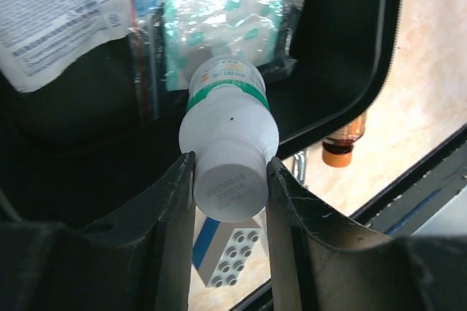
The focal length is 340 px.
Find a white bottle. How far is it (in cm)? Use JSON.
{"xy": [227, 127], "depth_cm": 14.2}
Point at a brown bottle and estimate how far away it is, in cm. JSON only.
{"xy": [339, 141], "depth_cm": 30.9}
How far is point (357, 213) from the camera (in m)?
0.467
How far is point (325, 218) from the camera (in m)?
0.082
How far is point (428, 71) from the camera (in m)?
0.403
